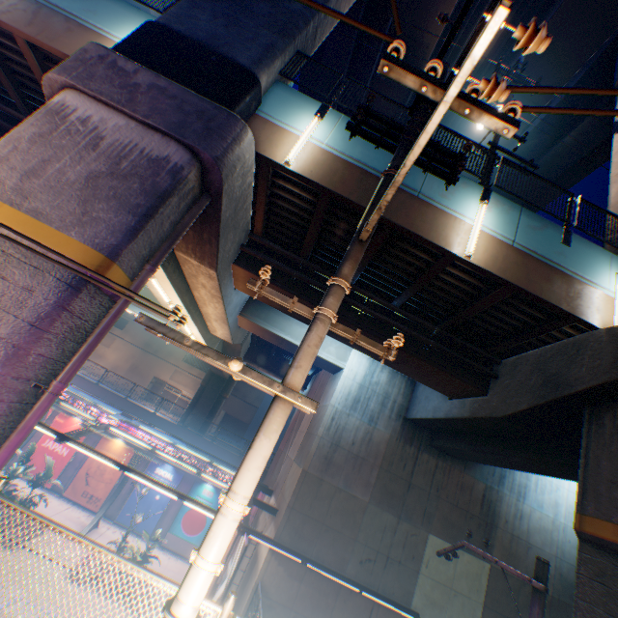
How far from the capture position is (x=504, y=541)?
1395cm

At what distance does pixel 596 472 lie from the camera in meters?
6.69

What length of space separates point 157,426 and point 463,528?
2085 centimetres

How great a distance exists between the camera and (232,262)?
10.1 m

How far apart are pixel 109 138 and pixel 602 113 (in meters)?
7.50

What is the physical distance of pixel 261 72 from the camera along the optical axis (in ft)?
25.4

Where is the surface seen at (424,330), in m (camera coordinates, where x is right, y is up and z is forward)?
(4.00, -0.75, 10.71)

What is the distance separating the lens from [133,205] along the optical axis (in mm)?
5793

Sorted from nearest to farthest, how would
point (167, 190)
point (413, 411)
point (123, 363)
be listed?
point (167, 190), point (413, 411), point (123, 363)

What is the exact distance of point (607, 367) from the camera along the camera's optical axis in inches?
275

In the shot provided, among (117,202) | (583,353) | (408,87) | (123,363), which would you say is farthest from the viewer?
(123,363)

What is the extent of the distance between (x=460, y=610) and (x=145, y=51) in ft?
71.1

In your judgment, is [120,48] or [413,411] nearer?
[120,48]

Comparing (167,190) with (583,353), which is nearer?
(167,190)

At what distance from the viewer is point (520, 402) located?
881cm

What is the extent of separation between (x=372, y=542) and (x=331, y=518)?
6.49ft

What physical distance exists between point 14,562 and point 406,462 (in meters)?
18.4

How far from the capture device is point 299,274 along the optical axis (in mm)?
10148

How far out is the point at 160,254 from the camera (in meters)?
6.45

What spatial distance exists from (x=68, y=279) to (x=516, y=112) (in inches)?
250

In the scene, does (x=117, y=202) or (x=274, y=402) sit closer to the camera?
(x=274, y=402)

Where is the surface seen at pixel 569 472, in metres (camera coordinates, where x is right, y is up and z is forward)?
(7.45, -4.69, 8.85)

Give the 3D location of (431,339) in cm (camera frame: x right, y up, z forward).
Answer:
(421, -105, 1064)
